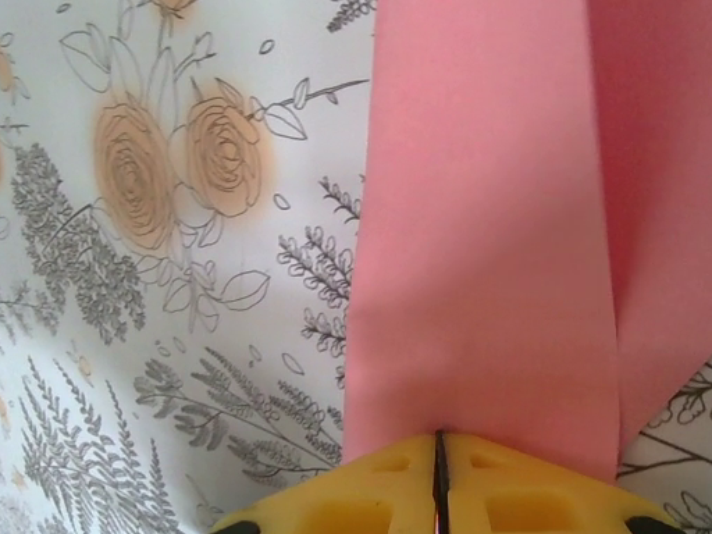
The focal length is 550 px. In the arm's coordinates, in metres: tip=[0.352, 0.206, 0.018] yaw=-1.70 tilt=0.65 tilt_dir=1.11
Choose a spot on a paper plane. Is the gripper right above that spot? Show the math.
Paper plane: at (486, 224)
Going straight down, the gripper lands at: (460, 441)
Gap right in the picture: about 0.007 m
Gap up in the picture: about 0.042 m
Picture right, in the arm's axes = (cos(yaw), sin(yaw)) = (cos(-1.70), sin(-1.70)) = (-0.129, -0.992)
Picture up, in the arm's axes = (-sin(yaw), cos(yaw)) = (0.992, -0.129)
Move = gap right * picture right + gap up * picture up = 0.007 * (-0.129, -0.992) + 0.042 * (0.992, -0.129) = (0.041, -0.012) m
Goal = tip + move = (0.352, 0.206) + (0.041, -0.012) = (0.393, 0.194) m
Length of the move = sqrt(0.041^2 + (-0.012)^2) = 0.043 m
Lined up (within 0.02 m)? 0.043 >= 0.02, so no
